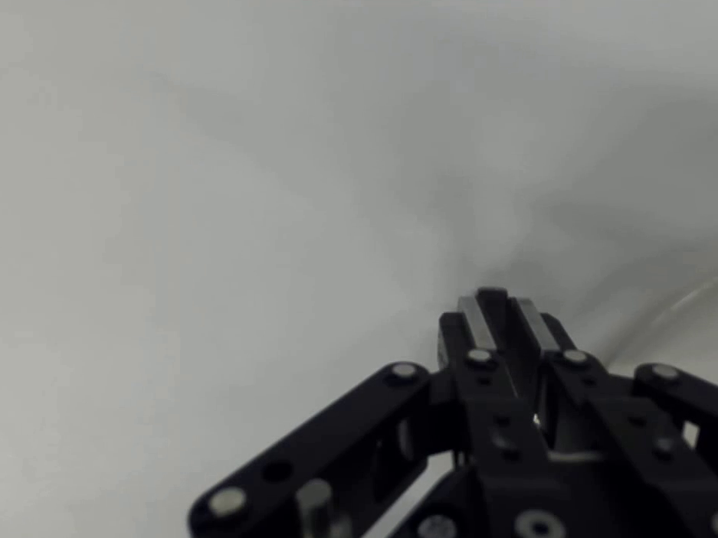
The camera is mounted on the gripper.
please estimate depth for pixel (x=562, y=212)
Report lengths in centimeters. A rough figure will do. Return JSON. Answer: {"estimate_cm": 16}
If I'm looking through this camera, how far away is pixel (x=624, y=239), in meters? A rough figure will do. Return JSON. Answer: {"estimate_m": 0.16}
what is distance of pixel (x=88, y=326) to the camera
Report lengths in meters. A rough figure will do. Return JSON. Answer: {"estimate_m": 0.20}
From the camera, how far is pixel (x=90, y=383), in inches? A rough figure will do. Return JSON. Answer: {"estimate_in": 8}
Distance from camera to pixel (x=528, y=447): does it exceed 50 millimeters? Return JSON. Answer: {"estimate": true}
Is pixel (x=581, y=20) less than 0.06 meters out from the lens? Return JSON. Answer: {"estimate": false}
